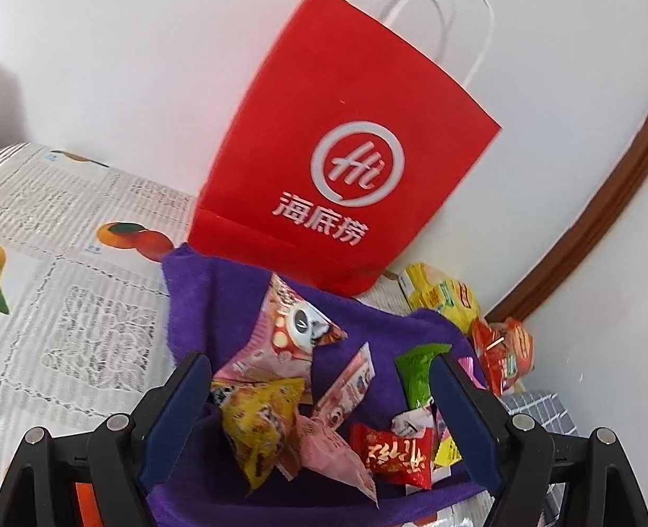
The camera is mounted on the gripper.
Q: From the camera's point of view, is the paper bag at (341, 140) more than 40 centimeters away? (Y/N)
A: N
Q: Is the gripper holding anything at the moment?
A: No, it isn't holding anything.
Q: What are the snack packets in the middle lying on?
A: The snack packets in the middle are lying on a purple cloth.
Q: How far does the wall at (115, 35) lie from the point of view of this shot? Round it. Use a full sentence.
A: From the viewpoint of this photo, the wall at (115, 35) is 23 centimeters away.
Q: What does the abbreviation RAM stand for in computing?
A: Random access memory
Q: Estimate how far from the lens the towel at (220, 292) is. Round it. Use a full sentence.
A: The towel at (220, 292) appears at a camera distance of 26 centimeters.
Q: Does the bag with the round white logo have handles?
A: Yes, it does.
